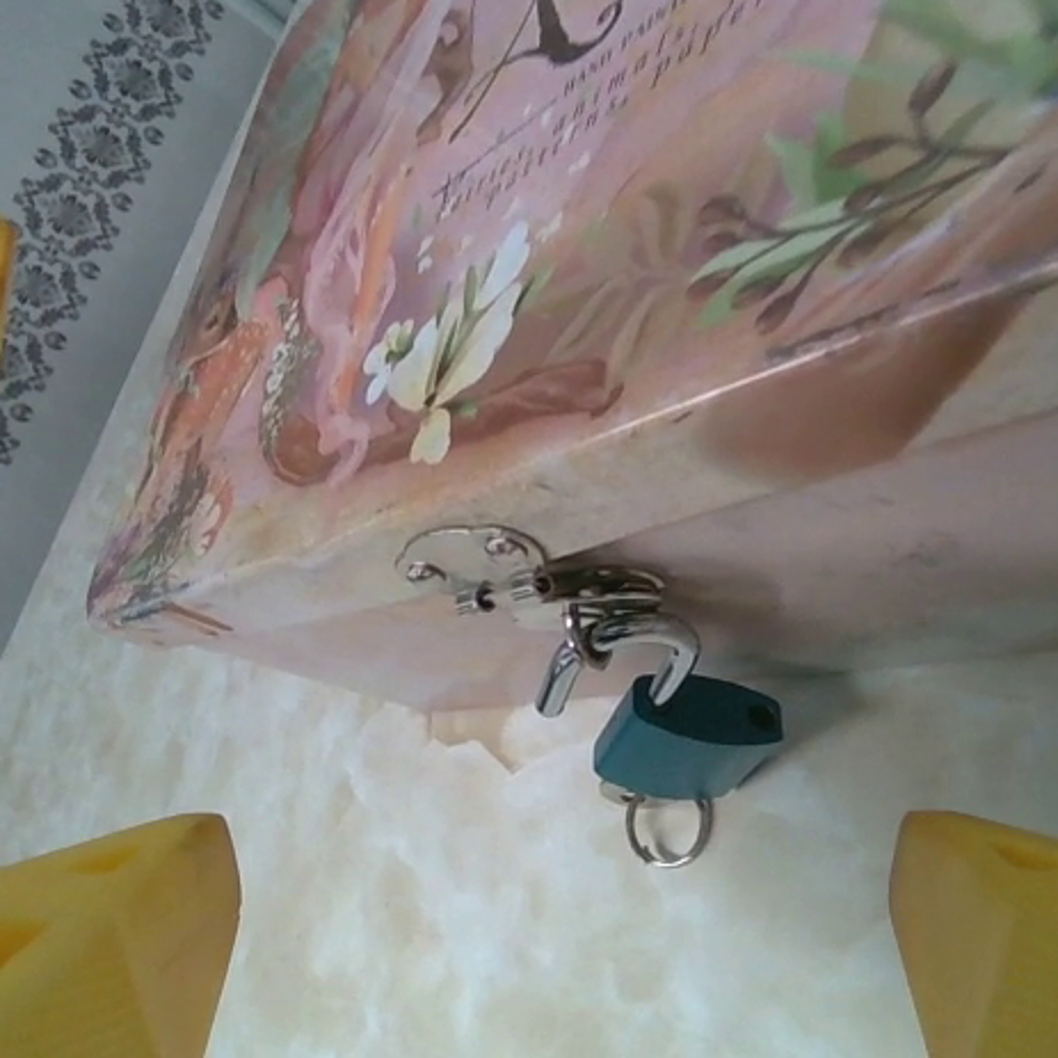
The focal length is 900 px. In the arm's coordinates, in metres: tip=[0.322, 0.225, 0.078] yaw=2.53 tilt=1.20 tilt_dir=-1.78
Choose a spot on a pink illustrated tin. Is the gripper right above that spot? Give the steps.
Pink illustrated tin: pixel (743, 193)
Spot straight below the gripper: (881, 928)
Gap right in the picture ≈ 0.045 m, ignoring height (the point only appears left of the landing spot because of the viewpoint)
Gap up in the picture ≈ 0.047 m
Picture right, in the arm's axes = (cos(yaw), sin(yaw)) = (cos(2.53), sin(2.53)) = (-0.819, 0.574)
Picture up, in the arm's axes = (-sin(yaw), cos(yaw)) = (-0.574, -0.819)
Move = gap right × picture right + gap up × picture up = 0.045 × (-0.819, 0.574) + 0.047 × (-0.574, -0.819) = (-0.064, -0.013) m
Target = tip + move = (0.322, 0.225) + (-0.064, -0.013) = (0.258, 0.212) m
Distance to move = √((-0.064)² + (-0.013)²) = 0.065 m
Lined up (within 0.02 m)? 0.065 ≥ 0.02, so no
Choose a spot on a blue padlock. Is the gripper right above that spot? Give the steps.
Blue padlock: pixel (691, 741)
Spot straight below the gripper: (881, 928)
Gap right in the picture ≈ -0.013 m
Gap up in the picture ≈ 0.026 m
Picture right, in the arm's axes = (cos(yaw), sin(yaw)) = (cos(2.53), sin(2.53)) = (-0.819, 0.574)
Picture up, in the arm's axes = (-sin(yaw), cos(yaw)) = (-0.574, -0.819)
Move = gap right × picture right + gap up × picture up = -0.013 × (-0.819, 0.574) + 0.026 × (-0.574, -0.819) = (-0.004, -0.029) m
Target = tip + move = (0.322, 0.225) + (-0.004, -0.029) = (0.318, 0.196) m
Distance to move = √((-0.004)² + (-0.029)²) = 0.029 m
Lined up (within 0.02 m)? 0.029 ≥ 0.02, so no
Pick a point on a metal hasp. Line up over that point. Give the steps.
Metal hasp: pixel (492, 574)
Spot straight below the gripper: (881, 928)
Gap right in the picture ≈ -0.008 m
Gap up in the picture ≈ 0.036 m
Picture right, in the arm's axes = (cos(yaw), sin(yaw)) = (cos(2.53), sin(2.53)) = (-0.819, 0.574)
Picture up, in the arm's axes = (-sin(yaw), cos(yaw)) = (-0.574, -0.819)
Move = gap right × picture right + gap up × picture up = -0.008 × (-0.819, 0.574) + 0.036 × (-0.574, -0.819) = (-0.014, -0.034) m
Target = tip + move = (0.322, 0.225) + (-0.014, -0.034) = (0.308, 0.191) m
Distance to move = √((-0.014)² + (-0.034)²) = 0.037 m
Lined up before the move (within 0.02 m)? 0.037 ≥ 0.02, so no
